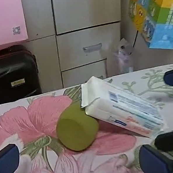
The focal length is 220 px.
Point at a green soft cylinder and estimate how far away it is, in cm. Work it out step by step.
Location: (76, 130)
Edge pixels: (61, 113), (92, 144)
Apparent size = sqrt((92 - 61)^2 + (144 - 113)^2) = 44 px
Actual size: about 4.1 cm
Depth = focal length * actual size / apparent size = 220 * 4.1 / 44 = 20.5 cm
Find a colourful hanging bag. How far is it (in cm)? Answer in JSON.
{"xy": [159, 15], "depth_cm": 60.2}
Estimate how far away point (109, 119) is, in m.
0.199
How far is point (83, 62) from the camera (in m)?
1.075
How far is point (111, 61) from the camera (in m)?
1.070
